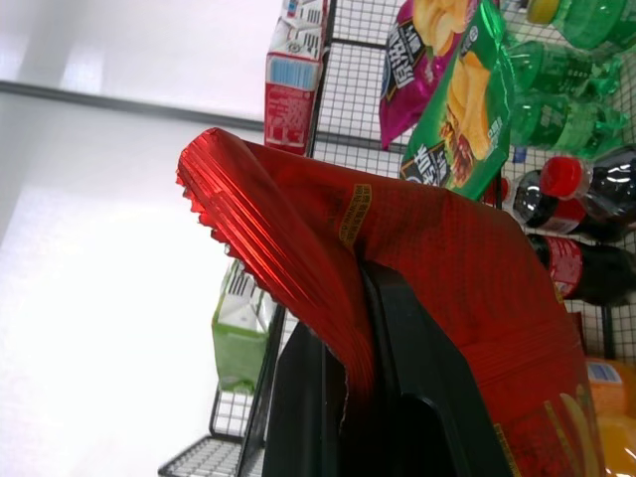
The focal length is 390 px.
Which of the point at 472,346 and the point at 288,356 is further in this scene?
the point at 472,346

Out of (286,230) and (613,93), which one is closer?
(286,230)

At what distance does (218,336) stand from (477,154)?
8.75 inches

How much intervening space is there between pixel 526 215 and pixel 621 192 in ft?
0.340

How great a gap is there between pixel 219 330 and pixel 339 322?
0.802 ft

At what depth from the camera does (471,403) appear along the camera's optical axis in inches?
2.44

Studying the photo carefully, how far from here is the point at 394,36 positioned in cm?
40.7

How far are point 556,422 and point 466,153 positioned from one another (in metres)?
0.192

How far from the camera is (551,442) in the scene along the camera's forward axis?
11.7cm

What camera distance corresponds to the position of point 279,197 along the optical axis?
0.072 metres

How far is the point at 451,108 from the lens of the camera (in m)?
0.304

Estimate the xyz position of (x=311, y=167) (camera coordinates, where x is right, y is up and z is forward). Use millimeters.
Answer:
(-2, 17, 94)

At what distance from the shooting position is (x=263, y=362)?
0.287 metres

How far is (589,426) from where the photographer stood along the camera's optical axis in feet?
0.440

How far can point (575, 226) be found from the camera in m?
0.367

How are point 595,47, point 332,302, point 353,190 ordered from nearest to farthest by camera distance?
point 332,302
point 353,190
point 595,47

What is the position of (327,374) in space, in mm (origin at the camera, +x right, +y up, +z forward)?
(1, -22, 64)

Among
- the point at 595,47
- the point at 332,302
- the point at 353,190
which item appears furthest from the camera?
the point at 595,47

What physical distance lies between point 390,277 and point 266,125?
0.309 meters

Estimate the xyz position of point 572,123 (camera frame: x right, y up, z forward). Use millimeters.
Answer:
(271, 124, 416)

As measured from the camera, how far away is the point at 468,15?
299 mm

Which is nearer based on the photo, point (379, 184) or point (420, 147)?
point (379, 184)

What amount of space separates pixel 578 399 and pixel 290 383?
0.118 meters
